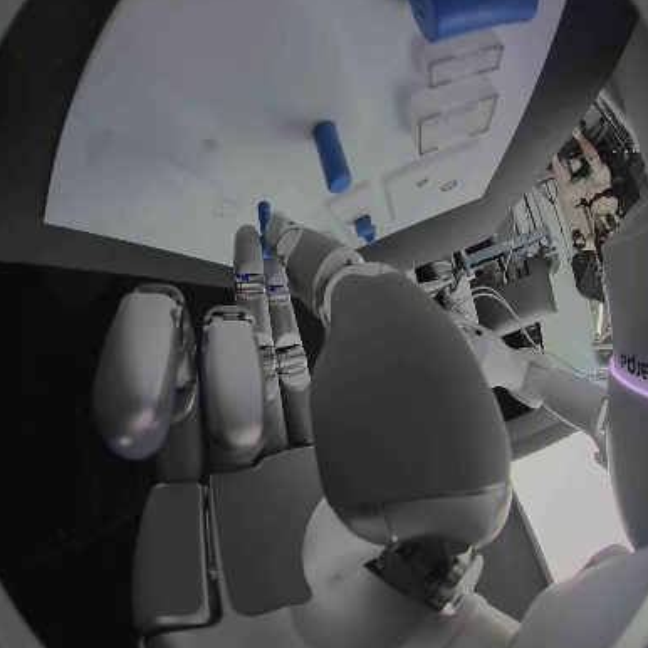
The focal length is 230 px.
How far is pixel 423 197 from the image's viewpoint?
25.8 cm

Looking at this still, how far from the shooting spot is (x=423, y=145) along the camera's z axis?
0.148m

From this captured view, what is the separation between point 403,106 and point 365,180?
7.9 cm

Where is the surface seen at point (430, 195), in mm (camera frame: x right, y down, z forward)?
(141, -135, 259)

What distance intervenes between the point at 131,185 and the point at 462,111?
0.252m

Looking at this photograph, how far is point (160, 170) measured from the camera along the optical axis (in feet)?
0.398

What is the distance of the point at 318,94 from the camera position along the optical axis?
0.352 feet

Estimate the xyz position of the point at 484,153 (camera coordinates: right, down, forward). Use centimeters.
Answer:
(18.7, -15.7, 19.2)

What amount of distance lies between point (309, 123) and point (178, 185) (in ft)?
0.354

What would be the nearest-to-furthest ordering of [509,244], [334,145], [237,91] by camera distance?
1. [237,91]
2. [334,145]
3. [509,244]

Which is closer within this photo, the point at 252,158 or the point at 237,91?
the point at 237,91

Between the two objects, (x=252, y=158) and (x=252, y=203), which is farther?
(x=252, y=203)

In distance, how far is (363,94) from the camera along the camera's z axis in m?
0.117

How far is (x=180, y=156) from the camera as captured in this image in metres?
0.108

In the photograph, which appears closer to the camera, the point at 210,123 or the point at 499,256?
the point at 210,123

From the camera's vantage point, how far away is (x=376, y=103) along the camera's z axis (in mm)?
126

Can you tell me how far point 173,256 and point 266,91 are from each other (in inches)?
8.40

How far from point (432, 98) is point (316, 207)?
0.473ft

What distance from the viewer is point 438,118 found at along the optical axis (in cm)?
12.4

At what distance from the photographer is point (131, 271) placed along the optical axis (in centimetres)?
21.8

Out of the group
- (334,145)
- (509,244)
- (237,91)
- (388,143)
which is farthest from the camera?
(509,244)

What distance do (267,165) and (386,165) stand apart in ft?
0.380

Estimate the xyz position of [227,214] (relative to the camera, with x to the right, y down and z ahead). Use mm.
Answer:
(-93, -84, 195)
